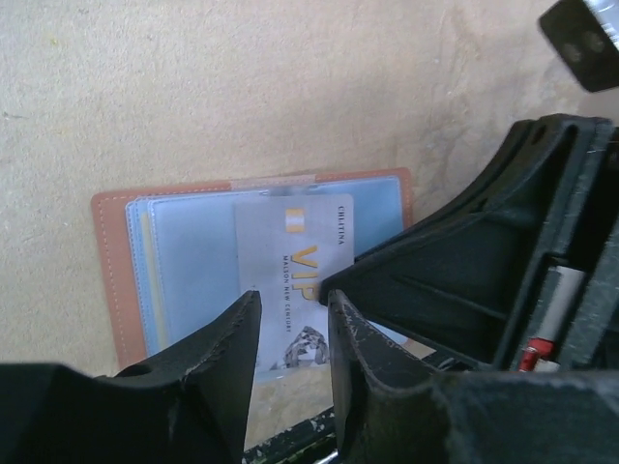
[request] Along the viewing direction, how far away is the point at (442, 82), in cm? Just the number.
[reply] 22.1
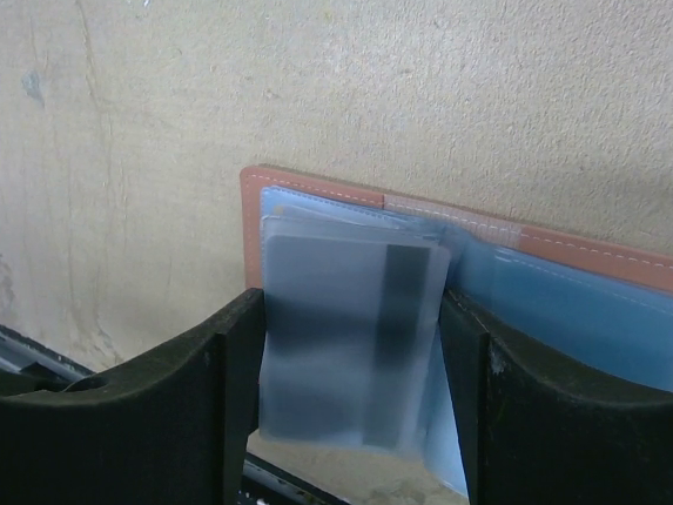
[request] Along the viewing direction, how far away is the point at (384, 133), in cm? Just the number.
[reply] 14.3
